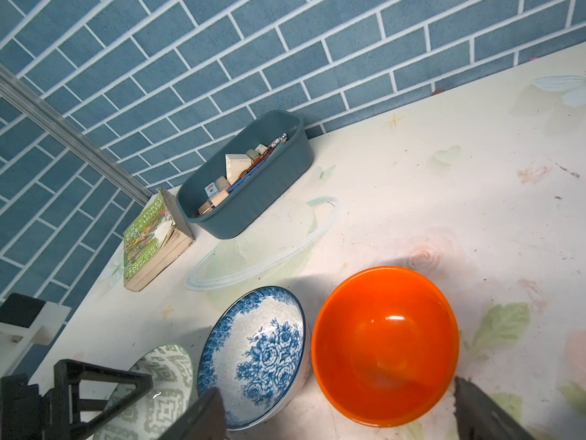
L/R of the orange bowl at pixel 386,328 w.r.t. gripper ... right
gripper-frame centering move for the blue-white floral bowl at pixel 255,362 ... left: 3.3 inches; down: 5.7 inches
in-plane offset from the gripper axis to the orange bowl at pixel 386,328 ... right: 1.9 inches; down: 3.4 inches
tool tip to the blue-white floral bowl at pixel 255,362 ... 8.5 inches
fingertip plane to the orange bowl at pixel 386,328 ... 4.9 inches
